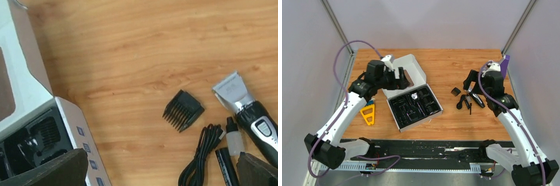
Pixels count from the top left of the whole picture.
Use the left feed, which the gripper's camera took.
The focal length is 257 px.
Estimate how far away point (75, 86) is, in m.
0.465
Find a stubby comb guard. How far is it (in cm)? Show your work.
Pixel: (184, 109)
Edges: (171, 124), (194, 97)
Size in the image = √((194 − 171)² + (124 − 97)²) = 35 px
True size ≈ 5.4 cm
Depth = focal length × true size ÷ size in the image = 257 × 5.4 ÷ 35 = 39.7 cm
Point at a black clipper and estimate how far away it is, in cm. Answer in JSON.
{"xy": [270, 129], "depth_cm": 31.8}
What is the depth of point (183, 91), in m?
0.393
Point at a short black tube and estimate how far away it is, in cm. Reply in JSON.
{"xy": [226, 171], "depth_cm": 34.6}
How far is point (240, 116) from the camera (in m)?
0.334
